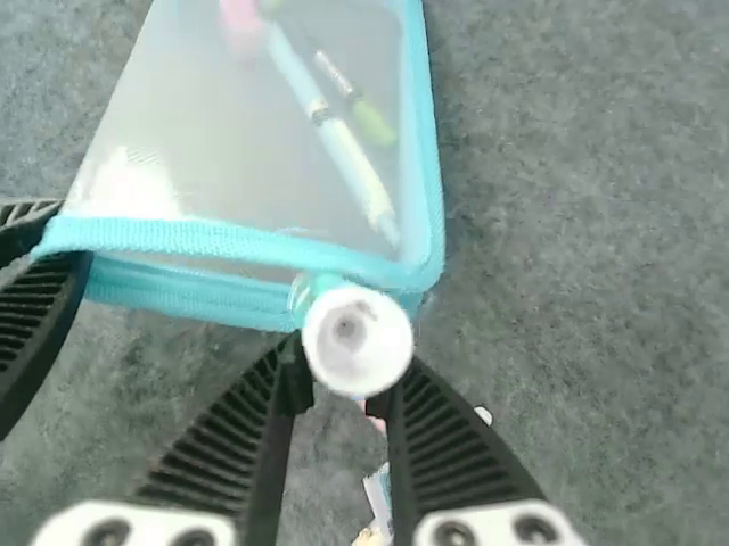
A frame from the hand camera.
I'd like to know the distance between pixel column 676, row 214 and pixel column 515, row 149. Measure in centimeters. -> 9.5 cm
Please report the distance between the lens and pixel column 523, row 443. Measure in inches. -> 9.9 in
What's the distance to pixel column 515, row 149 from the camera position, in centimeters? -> 28.1 cm
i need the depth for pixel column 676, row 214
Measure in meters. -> 0.282 m
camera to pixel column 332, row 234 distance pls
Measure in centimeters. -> 19.0 cm
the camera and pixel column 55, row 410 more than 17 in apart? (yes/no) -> no
